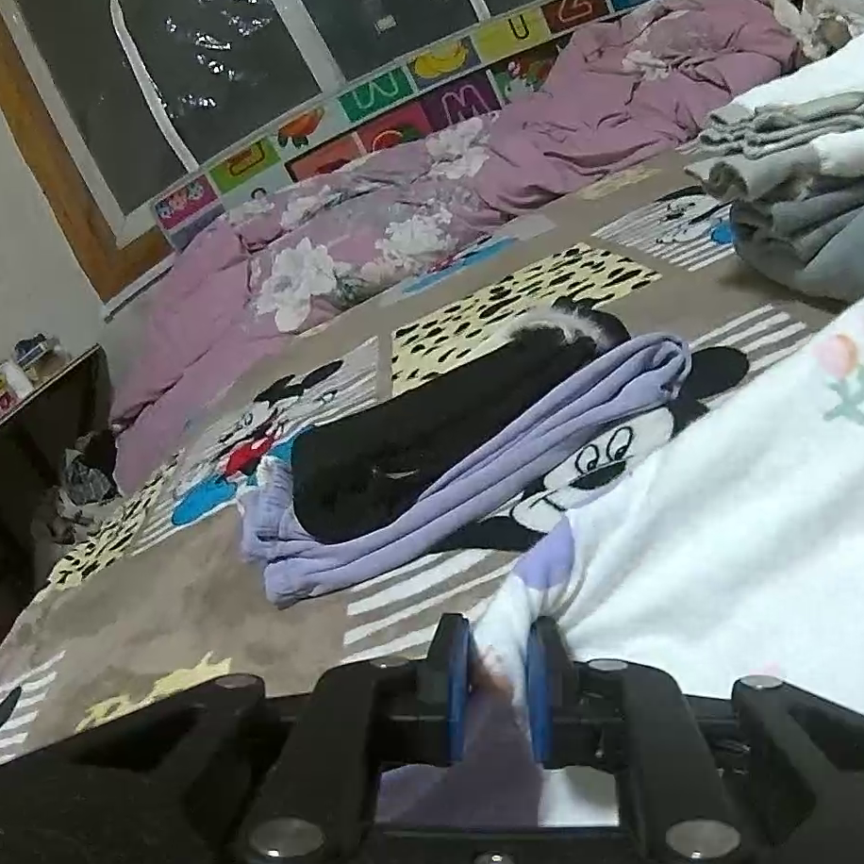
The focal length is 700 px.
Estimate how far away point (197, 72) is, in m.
1.34
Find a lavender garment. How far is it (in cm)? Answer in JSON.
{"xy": [641, 373], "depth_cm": 38.4}
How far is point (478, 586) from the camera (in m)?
0.32
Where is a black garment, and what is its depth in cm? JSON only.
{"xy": [358, 468], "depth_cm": 39.4}
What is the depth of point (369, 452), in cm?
40.0
